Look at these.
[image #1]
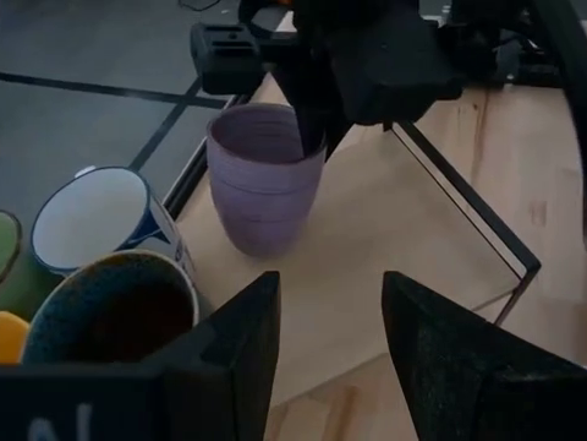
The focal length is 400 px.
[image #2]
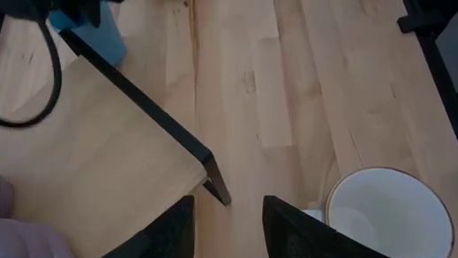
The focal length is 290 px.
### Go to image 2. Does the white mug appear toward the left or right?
right

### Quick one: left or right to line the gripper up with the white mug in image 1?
left

